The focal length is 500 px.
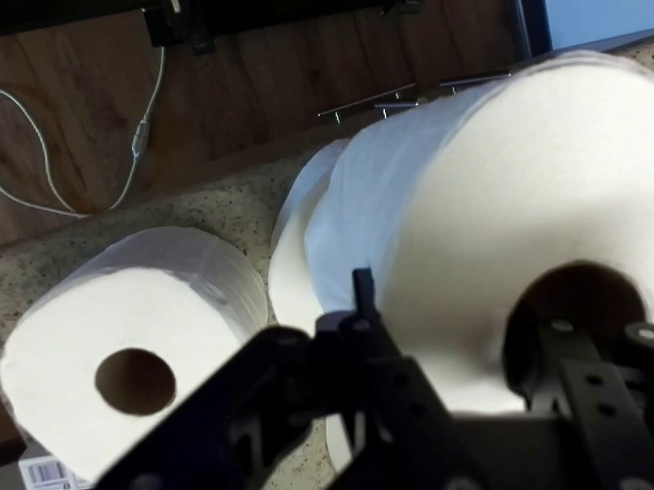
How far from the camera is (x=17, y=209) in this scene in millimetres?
1217

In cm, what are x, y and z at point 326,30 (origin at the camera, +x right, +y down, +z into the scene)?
(-0.1, -49.9, 116.1)

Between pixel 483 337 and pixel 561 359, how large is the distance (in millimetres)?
36

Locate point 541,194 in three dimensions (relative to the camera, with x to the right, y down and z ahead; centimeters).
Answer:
(5.6, -1.3, 13.0)

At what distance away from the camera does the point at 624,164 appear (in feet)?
0.42

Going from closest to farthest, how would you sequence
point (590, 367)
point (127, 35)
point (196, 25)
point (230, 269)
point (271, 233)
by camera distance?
point (590, 367), point (230, 269), point (271, 233), point (196, 25), point (127, 35)

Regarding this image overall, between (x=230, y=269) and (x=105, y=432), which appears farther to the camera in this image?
(x=230, y=269)

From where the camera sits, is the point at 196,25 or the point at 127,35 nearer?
the point at 196,25

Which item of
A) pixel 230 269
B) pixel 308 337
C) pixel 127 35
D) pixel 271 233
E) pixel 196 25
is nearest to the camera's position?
pixel 308 337

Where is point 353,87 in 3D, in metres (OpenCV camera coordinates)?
(0.065, -0.380, 1.202)

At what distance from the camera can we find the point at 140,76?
115.8 centimetres

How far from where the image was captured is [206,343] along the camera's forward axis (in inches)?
10.75

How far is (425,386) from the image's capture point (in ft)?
0.31

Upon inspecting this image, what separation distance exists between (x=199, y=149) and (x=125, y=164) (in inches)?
7.05

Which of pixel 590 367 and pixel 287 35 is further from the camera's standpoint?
pixel 287 35

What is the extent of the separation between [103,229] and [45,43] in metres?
0.99

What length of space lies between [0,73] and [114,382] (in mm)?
1151

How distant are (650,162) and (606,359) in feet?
0.17

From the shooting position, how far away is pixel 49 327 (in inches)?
10.32

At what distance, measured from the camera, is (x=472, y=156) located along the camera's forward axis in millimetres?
129

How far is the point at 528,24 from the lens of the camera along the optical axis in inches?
46.11

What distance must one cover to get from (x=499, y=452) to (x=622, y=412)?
0.02 metres

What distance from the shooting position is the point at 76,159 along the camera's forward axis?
1196 millimetres
